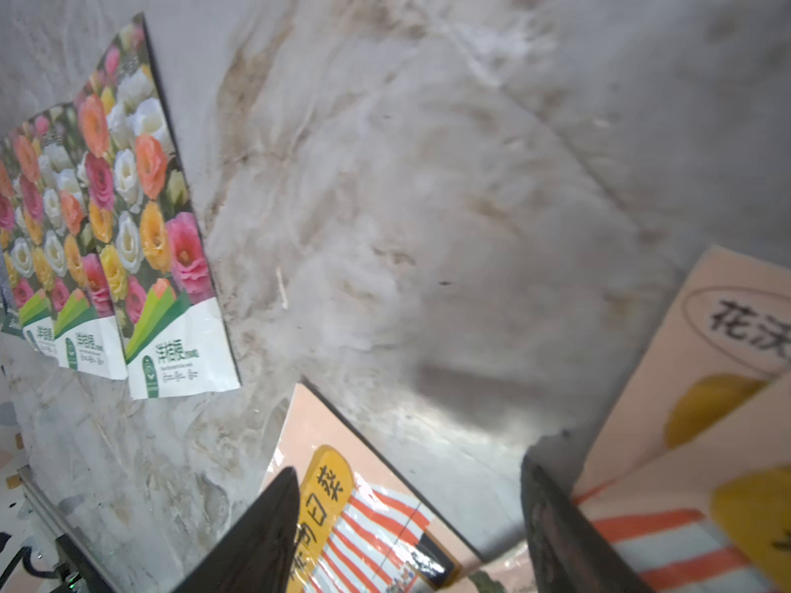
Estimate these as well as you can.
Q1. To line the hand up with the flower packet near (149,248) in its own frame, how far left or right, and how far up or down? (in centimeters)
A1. Left by 14.7 cm and up by 2.7 cm.

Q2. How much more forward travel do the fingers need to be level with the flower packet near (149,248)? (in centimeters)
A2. About 11.2 cm.

